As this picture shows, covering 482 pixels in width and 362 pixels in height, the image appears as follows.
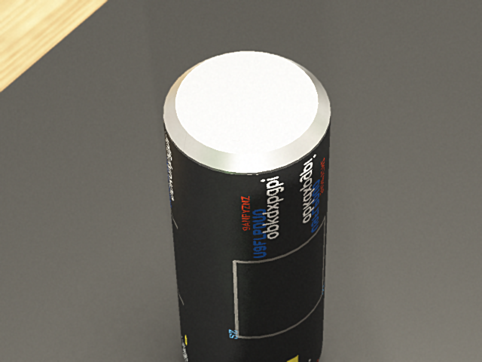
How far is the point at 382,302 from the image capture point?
606mm

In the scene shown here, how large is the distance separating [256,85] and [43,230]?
0.168 metres

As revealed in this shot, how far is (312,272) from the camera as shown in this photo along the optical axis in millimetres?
532

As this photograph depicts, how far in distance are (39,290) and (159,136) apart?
0.093 metres

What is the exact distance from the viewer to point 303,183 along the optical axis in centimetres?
49.2

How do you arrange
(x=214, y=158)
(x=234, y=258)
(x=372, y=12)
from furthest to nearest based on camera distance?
(x=372, y=12) > (x=234, y=258) > (x=214, y=158)

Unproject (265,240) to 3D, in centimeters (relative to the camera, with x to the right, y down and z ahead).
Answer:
(0.8, 1.9, 50.3)

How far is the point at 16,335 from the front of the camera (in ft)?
1.966

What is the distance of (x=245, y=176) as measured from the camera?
0.479 m

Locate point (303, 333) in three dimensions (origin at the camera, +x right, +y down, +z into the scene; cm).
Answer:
(2.2, 5.4, 55.4)

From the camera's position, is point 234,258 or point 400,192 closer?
point 234,258

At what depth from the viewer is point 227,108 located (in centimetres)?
49.0

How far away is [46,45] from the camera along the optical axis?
1741mm

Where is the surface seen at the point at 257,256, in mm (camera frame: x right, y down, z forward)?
(6, 24, 509)

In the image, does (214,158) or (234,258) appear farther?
(234,258)

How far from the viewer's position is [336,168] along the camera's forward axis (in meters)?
0.652

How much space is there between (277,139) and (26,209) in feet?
0.621

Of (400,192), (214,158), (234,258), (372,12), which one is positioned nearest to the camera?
(214,158)

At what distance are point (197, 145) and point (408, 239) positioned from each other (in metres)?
0.169

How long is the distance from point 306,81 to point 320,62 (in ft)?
0.649

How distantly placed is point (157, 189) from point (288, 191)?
164 millimetres

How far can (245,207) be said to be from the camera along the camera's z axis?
1.609ft
